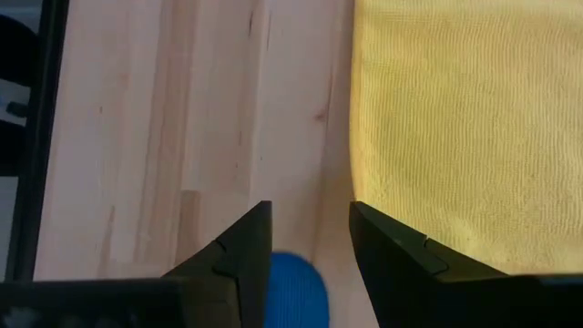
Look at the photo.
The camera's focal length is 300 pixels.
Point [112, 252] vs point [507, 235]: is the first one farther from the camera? Yep
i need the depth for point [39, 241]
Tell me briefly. The range from the camera to point [39, 241] is 19.2 cm.
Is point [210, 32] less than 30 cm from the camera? Yep
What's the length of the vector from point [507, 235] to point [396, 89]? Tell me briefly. The direct distance between point [507, 235] and point [396, 89] works out to 10.2 cm.
